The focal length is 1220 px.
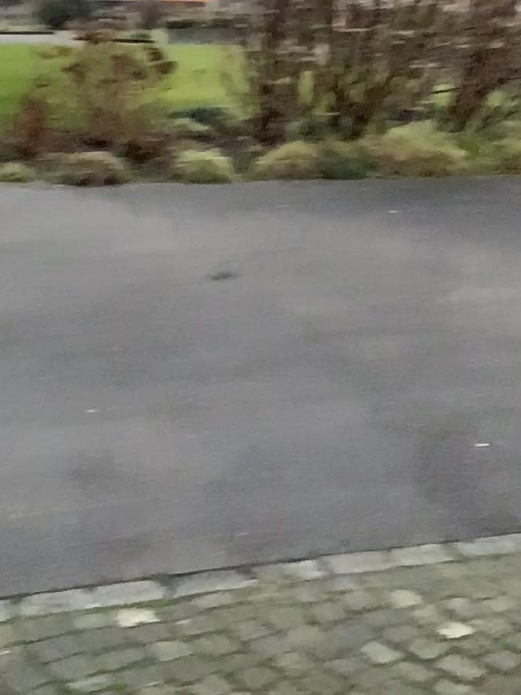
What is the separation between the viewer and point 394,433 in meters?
4.25

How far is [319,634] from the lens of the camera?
291 cm

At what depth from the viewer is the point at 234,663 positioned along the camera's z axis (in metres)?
2.78

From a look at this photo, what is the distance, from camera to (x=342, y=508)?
363 centimetres

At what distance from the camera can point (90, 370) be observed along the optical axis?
16.0 ft

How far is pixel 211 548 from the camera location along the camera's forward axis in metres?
3.35

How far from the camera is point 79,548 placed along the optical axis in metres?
3.34
